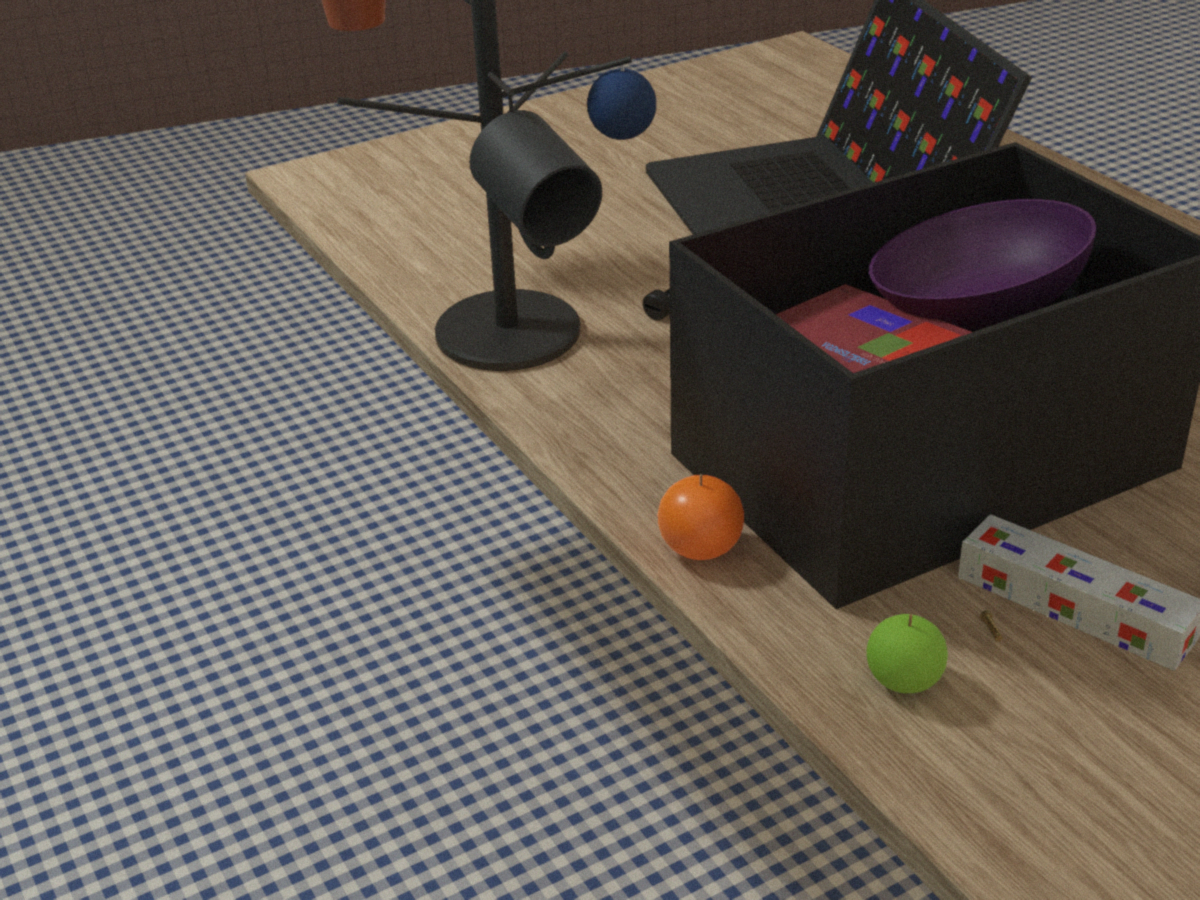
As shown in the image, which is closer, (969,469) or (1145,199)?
(969,469)

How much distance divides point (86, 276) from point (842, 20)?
2307mm

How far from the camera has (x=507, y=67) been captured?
4.383m

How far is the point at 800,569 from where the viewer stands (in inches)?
52.16

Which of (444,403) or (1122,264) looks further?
(444,403)

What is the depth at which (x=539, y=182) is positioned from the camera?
1343mm

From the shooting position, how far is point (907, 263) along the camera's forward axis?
4.742 feet

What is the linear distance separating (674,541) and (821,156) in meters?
0.823

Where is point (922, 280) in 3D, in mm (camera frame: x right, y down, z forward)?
(292, -153, 1442)

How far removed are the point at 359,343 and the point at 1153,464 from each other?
6.826ft

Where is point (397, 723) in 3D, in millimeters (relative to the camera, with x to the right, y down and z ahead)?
(-296, 399, 2329)

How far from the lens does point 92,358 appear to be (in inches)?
126.73

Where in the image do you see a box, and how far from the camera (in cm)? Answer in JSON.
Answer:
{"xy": [1082, 591], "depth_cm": 124.1}

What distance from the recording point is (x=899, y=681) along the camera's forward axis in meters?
1.183

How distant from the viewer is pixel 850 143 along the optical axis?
6.423 ft

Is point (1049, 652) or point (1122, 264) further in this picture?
point (1122, 264)

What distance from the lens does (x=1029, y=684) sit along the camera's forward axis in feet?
3.979

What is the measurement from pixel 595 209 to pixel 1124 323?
0.455 meters
